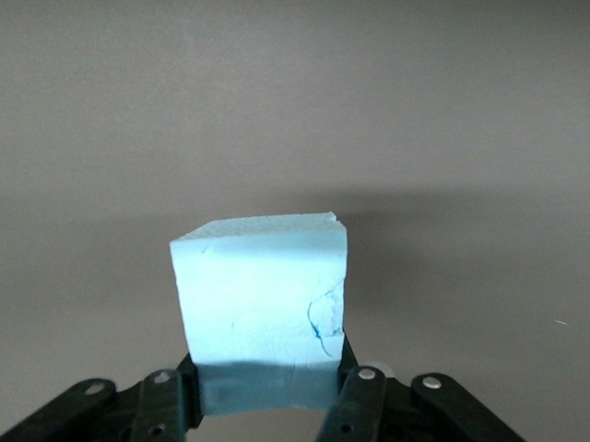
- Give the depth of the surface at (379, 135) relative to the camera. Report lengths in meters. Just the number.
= 0.302
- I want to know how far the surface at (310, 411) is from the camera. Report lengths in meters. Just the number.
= 0.369
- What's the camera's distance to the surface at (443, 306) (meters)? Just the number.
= 0.338
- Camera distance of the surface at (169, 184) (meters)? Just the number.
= 0.317
